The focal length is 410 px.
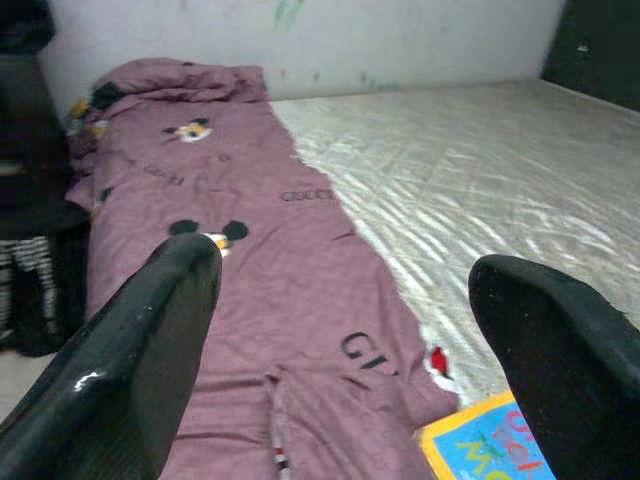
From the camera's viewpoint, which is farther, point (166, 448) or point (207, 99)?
point (207, 99)

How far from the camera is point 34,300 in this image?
90.9cm

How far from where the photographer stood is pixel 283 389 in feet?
1.273

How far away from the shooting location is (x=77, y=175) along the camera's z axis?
1126 millimetres

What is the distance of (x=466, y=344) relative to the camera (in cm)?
54.5

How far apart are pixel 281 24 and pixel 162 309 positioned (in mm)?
1362

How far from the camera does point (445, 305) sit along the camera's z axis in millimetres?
604

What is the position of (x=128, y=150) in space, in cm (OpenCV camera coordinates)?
(-43.4, -20.2, 91.1)

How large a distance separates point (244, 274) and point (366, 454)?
339 mm

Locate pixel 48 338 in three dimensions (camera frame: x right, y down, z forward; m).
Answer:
(-0.637, 0.230, 0.944)

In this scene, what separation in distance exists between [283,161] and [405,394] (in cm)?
60.7

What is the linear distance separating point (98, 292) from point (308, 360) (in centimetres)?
35.0

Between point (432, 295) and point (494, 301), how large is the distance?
0.548 m

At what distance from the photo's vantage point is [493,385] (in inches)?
19.41

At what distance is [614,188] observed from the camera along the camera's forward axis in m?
0.941

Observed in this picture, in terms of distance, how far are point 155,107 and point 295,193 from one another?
56.3cm

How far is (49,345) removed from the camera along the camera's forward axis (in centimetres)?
95.3

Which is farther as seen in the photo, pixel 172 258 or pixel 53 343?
pixel 53 343

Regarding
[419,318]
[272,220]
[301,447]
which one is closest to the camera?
[301,447]

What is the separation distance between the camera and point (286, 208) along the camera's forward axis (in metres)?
0.772

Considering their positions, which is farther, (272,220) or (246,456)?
(272,220)

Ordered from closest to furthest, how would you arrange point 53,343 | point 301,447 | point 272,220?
point 301,447, point 272,220, point 53,343

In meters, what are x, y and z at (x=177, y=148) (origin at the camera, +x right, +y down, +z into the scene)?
(-0.333, -0.212, 0.937)
